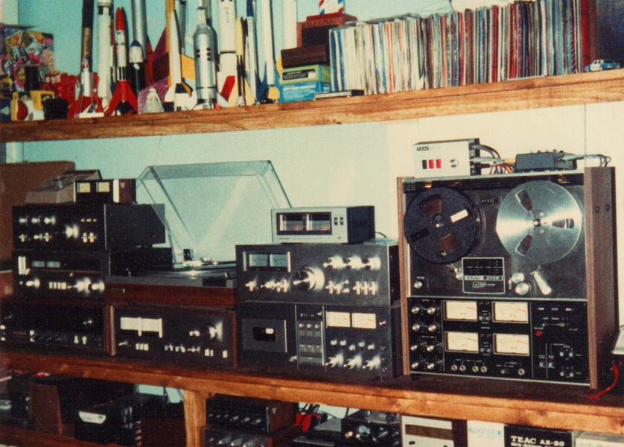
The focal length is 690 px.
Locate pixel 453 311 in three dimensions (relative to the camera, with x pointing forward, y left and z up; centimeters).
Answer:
(199, -41, -25)

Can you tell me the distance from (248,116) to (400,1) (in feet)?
2.35

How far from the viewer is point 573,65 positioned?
1947 mm

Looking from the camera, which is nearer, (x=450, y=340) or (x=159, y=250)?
(x=450, y=340)

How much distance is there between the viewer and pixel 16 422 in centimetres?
281

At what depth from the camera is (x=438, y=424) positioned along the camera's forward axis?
6.79 ft

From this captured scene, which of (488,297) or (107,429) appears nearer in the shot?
(488,297)

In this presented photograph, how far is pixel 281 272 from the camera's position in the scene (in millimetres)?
2227

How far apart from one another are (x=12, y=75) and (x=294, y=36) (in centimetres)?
159

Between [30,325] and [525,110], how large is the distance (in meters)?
2.04

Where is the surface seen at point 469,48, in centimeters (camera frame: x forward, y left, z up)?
(209, -48, 53)

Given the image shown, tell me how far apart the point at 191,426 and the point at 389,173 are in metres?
1.15

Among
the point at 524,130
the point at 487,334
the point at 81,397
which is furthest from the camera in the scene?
the point at 81,397

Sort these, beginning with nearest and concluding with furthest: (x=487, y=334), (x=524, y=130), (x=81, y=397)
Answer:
(x=487, y=334) < (x=524, y=130) < (x=81, y=397)

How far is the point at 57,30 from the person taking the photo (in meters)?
3.30

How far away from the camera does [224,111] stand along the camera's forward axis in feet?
8.06

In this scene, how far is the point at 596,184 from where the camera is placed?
6.09 ft

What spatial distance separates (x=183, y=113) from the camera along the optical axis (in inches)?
99.9

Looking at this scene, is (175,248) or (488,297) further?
(175,248)

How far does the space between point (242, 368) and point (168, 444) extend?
1.51 feet

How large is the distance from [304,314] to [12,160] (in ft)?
6.62

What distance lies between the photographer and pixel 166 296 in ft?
8.00

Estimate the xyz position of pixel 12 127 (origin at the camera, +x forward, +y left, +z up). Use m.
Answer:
(2.98, 1.30, 0.41)
